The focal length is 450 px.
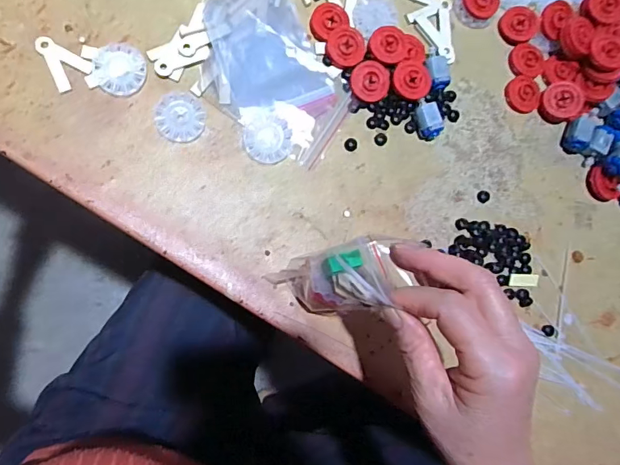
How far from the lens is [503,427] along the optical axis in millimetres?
240

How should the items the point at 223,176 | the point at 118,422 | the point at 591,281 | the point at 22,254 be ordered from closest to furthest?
the point at 223,176
the point at 118,422
the point at 591,281
the point at 22,254

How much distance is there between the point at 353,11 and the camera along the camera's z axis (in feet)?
1.326

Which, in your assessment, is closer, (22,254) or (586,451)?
(586,451)

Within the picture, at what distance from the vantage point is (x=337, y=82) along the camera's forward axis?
0.390 m

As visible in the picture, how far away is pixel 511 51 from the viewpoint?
1.444 ft

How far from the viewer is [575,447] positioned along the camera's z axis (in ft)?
1.312

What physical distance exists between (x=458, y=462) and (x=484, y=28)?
1.191 feet

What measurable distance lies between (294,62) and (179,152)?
12.3cm

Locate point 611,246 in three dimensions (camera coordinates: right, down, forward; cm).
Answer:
(26.0, 1.4, 43.5)

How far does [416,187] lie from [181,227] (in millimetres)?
200

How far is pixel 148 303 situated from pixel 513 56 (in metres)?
0.405

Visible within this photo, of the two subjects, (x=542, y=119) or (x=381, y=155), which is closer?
(x=381, y=155)

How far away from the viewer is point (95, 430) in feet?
1.263

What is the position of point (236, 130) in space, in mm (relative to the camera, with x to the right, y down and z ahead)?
(-62, -82, 362)

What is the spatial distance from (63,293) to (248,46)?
0.803 m

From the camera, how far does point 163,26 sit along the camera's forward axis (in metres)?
0.359

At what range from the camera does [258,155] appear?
36.2 centimetres

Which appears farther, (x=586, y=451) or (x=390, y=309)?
(x=586, y=451)

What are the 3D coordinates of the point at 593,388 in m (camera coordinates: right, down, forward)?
(0.237, 0.134, 0.411)

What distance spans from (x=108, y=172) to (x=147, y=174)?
0.029 metres

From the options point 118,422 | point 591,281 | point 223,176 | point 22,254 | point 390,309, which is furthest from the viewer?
point 22,254

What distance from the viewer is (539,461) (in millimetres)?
389
